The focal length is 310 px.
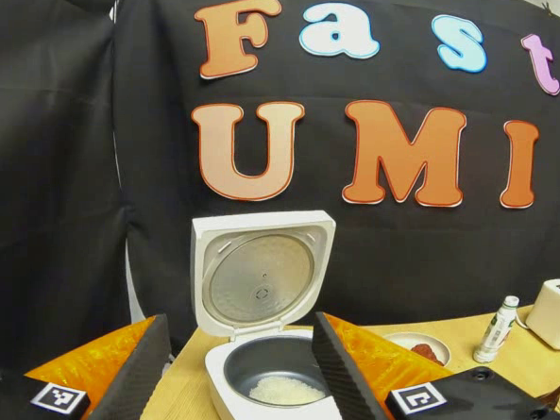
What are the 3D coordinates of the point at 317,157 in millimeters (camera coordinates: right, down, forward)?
(107, -165, 823)

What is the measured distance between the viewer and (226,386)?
14.71 inches

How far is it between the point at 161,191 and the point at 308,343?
703mm

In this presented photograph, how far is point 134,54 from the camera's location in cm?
84.4

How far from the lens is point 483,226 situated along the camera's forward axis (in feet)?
2.64

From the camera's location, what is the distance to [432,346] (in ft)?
2.07

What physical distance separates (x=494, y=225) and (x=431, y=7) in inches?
33.11

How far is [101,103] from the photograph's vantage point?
812mm

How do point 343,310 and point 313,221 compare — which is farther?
point 343,310

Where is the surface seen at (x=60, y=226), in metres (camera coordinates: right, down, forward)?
(-0.582, 0.059, 0.655)

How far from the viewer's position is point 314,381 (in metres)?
0.49

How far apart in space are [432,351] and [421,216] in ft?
1.40

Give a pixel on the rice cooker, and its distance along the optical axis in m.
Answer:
(277, 411), 0.320 m

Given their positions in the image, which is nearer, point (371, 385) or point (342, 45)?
point (371, 385)

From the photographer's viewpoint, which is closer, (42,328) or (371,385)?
(371,385)

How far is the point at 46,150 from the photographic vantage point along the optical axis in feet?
1.98

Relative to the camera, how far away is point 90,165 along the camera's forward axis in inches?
30.55

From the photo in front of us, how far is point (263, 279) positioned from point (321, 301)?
0.47 m
